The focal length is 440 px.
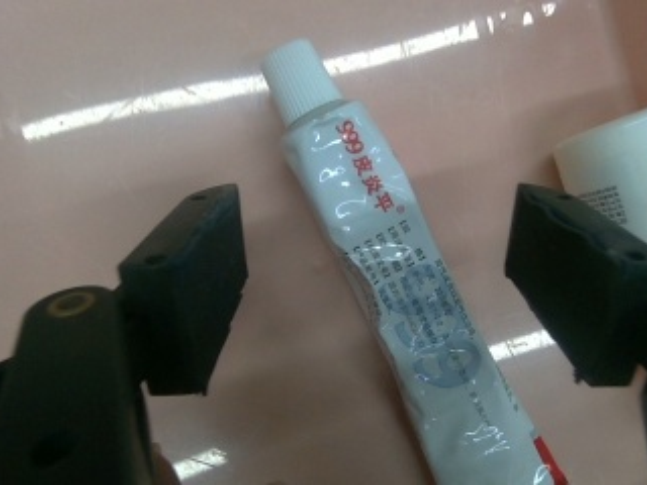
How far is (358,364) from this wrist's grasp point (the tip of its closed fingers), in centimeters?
3.8

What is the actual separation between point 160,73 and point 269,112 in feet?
0.09

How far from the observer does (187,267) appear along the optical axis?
75 millimetres

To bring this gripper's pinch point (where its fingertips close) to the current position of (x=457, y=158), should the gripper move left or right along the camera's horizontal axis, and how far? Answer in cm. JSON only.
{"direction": "right", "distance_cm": 2.4}

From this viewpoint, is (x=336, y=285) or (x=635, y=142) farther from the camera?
(x=336, y=285)

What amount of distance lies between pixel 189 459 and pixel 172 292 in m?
0.07

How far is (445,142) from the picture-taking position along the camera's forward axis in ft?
0.38

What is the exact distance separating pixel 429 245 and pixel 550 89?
2.40 inches

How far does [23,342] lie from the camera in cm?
6.4

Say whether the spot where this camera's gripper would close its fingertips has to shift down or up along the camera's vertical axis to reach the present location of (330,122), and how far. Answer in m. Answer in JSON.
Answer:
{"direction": "up", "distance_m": 0.021}

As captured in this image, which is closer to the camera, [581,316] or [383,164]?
[581,316]

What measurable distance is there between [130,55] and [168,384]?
0.268 ft

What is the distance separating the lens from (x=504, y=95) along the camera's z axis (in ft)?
0.38

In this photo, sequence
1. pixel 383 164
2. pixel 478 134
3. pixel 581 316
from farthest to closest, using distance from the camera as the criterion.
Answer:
pixel 478 134
pixel 383 164
pixel 581 316

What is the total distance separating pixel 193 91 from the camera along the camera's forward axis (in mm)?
113

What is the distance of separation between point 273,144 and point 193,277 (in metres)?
0.05

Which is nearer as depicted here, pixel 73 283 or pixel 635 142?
pixel 635 142

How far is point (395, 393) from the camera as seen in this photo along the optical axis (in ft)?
0.38

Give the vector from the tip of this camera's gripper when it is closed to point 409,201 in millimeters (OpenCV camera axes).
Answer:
(7, -5, -10)

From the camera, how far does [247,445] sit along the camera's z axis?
0.12 metres

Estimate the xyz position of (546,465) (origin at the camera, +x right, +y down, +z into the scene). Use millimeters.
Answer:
(54, 54, 101)

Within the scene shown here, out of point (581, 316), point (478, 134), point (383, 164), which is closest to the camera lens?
point (581, 316)

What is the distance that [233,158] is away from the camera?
0.11 metres

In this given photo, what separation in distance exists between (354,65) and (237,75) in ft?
0.10

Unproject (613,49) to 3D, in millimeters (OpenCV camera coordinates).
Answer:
(81, -54, 116)

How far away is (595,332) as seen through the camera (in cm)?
7.0

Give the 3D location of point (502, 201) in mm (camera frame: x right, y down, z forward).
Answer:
(49, -11, 117)
